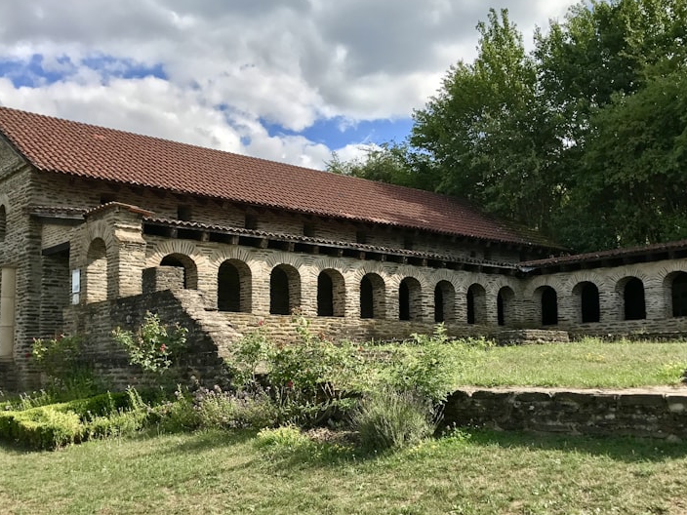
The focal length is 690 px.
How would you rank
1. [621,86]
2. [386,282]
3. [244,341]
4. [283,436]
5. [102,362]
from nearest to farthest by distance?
1. [283,436]
2. [244,341]
3. [102,362]
4. [386,282]
5. [621,86]

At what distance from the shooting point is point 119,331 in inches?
537

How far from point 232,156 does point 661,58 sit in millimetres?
17241

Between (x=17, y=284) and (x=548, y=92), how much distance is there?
81.6 ft

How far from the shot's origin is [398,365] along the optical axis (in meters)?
8.83

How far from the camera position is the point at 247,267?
1904cm

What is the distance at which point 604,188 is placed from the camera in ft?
94.1

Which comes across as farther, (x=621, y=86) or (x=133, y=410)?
(x=621, y=86)

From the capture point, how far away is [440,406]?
8415mm

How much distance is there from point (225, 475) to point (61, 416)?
4.56 m

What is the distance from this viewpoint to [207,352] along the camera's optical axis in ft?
38.9

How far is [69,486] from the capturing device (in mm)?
7760

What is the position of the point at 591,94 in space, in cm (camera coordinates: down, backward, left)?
(-743, -3157, -1132)

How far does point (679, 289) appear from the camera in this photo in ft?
79.6

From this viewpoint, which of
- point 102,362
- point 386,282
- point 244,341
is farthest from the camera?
point 386,282

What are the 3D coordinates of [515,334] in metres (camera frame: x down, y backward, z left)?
(2.09, -18.52, -4.69)

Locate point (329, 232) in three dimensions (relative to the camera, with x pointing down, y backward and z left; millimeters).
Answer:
(-838, -23604, 478)

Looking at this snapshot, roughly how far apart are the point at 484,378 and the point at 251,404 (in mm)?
3471

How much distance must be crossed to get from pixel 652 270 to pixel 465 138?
14.6 metres

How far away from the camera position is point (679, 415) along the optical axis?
21.0ft

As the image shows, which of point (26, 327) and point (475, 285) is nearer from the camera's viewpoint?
point (26, 327)

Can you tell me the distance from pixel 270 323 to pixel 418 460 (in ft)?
34.7

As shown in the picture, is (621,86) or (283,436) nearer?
(283,436)
